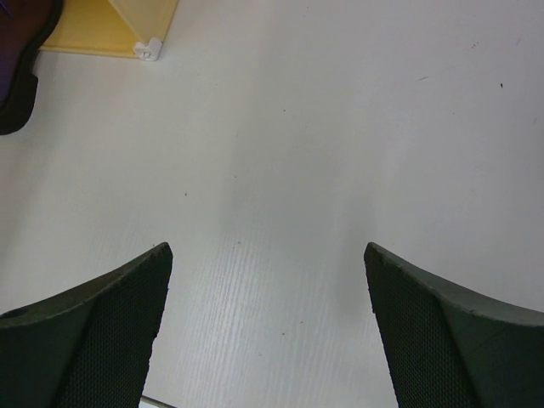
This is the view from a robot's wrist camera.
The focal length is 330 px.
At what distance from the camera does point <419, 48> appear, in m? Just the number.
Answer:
0.354
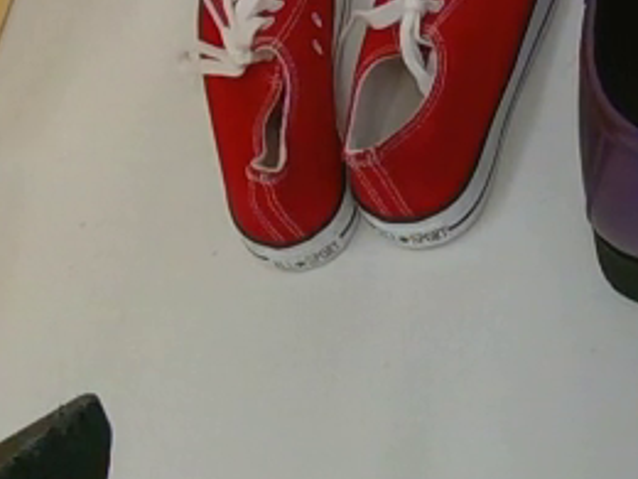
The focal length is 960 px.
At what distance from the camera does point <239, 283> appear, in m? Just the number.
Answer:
0.493
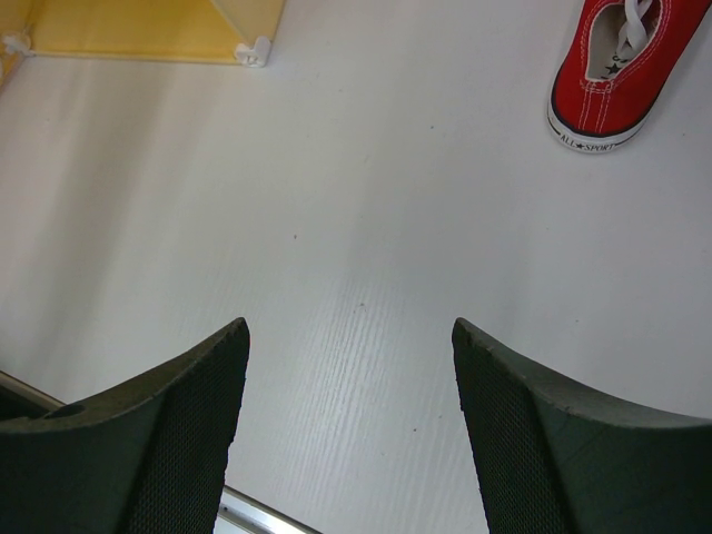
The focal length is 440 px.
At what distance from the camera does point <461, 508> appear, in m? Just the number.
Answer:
0.287
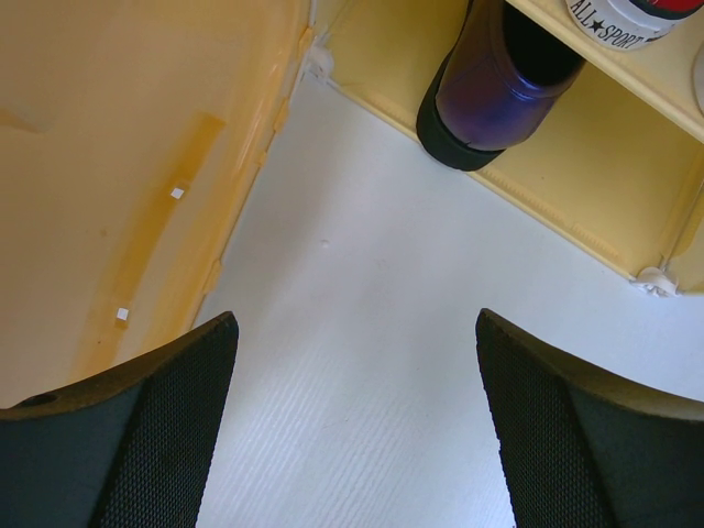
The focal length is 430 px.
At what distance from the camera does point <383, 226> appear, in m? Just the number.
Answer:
0.339
